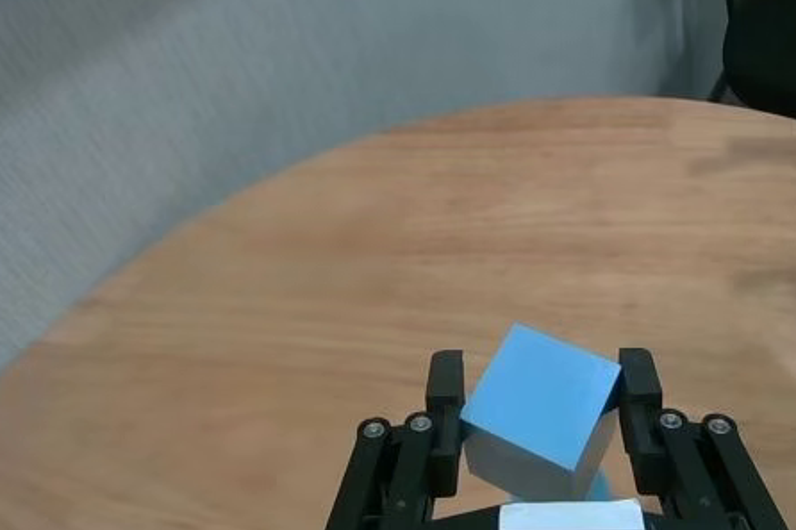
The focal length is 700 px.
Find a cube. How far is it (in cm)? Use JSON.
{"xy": [538, 418], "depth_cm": 15.1}
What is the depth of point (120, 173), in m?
0.441
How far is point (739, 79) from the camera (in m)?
1.043
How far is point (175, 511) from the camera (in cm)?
30.5
